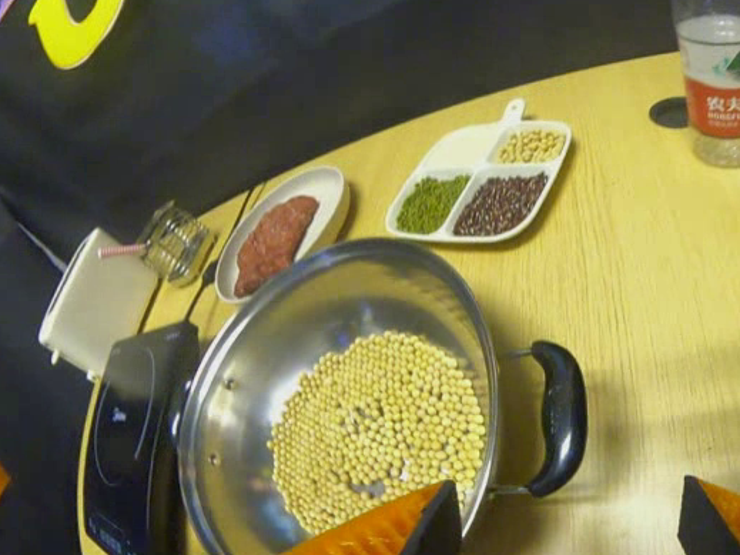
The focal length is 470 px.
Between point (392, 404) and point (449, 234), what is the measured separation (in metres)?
0.159

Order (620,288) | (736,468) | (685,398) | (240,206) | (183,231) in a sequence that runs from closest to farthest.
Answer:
(736,468)
(685,398)
(620,288)
(183,231)
(240,206)

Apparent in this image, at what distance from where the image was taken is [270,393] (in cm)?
38.0

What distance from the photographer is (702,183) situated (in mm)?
268

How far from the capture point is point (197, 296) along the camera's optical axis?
2.112 ft

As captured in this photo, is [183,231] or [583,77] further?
[183,231]

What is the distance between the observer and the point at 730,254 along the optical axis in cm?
22.2

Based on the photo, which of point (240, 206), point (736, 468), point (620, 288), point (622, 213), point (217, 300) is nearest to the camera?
point (736, 468)

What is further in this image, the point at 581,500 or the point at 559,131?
the point at 559,131

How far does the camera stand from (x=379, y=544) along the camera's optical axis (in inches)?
4.14

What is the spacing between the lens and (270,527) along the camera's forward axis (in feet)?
0.982

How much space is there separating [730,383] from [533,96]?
431 mm

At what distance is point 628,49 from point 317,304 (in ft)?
1.561

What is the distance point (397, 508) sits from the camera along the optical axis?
126 millimetres

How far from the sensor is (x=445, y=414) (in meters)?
0.288

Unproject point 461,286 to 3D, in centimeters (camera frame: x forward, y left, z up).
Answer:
(25.0, -5.1, -0.5)

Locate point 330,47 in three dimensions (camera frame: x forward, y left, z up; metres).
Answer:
(0.555, 0.087, 0.341)

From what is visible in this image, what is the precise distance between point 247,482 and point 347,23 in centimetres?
57.4

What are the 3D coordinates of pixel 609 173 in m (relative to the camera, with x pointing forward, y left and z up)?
(0.330, -0.189, 0.102)

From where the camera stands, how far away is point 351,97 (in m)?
0.609

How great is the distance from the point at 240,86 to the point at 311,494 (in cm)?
60.9

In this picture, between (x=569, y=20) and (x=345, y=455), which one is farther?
(x=569, y=20)

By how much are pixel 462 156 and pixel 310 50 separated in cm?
31.3
